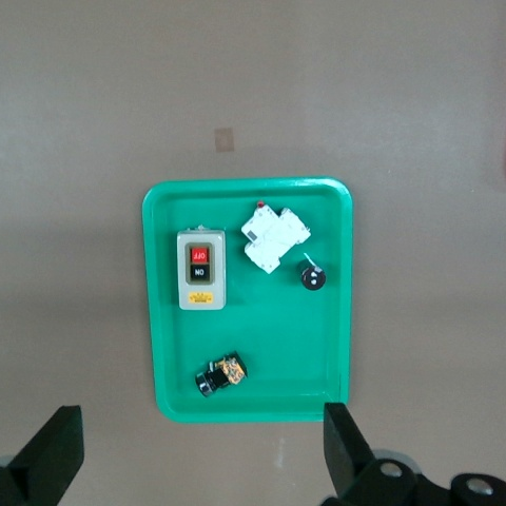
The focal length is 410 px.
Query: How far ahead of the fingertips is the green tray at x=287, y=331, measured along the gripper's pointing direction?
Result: 40.2 cm.
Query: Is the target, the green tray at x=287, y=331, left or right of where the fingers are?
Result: Right.
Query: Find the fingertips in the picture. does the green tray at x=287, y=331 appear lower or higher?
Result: Higher.
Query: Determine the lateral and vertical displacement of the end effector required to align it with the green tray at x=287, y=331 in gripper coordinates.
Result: Right 8.8 cm / down 7.7 cm.
